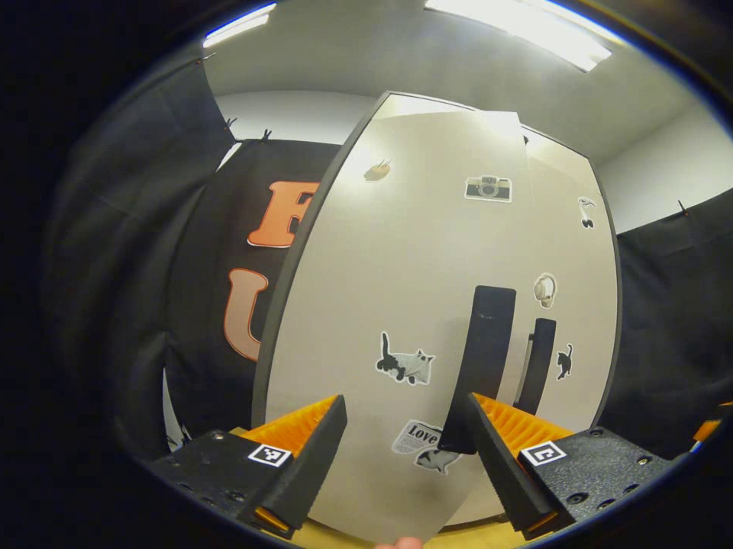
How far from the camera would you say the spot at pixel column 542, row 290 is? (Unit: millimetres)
The depth is 253 mm.
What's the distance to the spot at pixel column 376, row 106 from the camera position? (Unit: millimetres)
Depth: 387 mm.
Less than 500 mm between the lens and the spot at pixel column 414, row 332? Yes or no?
yes
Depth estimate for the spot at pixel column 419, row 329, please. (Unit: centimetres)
That's 22.6 cm.
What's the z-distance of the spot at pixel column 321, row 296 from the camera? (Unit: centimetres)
That's 26.0 cm.
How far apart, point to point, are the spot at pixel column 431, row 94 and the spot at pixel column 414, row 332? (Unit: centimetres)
That's roughly 198.3 cm.
